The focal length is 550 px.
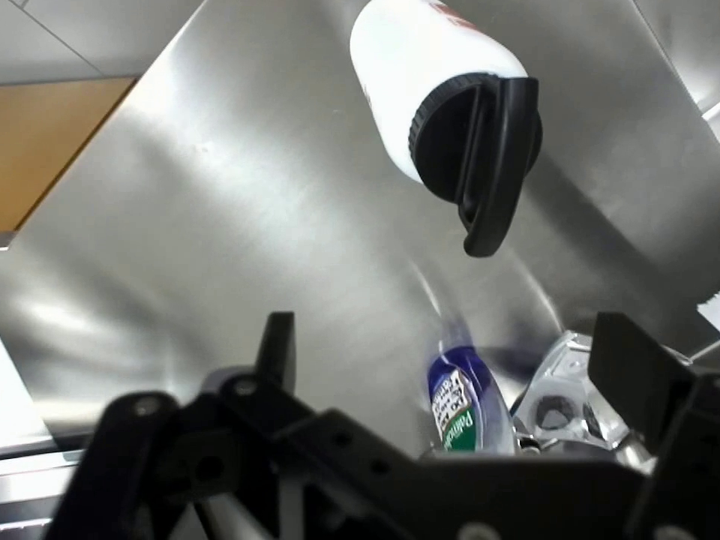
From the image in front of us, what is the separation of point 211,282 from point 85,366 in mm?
212

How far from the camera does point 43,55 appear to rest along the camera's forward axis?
129.5 centimetres

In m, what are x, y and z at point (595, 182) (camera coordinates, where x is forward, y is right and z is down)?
(0.610, 0.255, -0.095)

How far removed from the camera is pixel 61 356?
0.664 metres

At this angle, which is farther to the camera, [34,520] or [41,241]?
[34,520]

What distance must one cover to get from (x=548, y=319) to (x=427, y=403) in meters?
0.207

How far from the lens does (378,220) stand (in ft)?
1.960

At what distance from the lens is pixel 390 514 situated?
2.91 inches

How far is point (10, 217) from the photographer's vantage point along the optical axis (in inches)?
24.98

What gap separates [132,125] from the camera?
20.05 inches

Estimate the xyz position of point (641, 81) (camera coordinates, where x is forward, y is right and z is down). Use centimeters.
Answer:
(55.1, 27.5, -18.5)

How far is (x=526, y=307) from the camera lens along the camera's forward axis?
0.702m

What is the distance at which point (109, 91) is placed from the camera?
111.5 cm

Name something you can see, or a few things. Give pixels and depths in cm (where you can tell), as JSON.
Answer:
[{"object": "lid", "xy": [505, 160]}, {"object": "desk", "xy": [274, 232], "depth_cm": 59.3}, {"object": "bottle", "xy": [405, 75], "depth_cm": 31.9}]

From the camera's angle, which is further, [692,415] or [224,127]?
[224,127]

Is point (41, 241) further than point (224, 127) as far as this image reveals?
Yes

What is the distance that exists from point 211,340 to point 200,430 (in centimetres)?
58.7

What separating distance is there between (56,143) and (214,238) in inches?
17.54
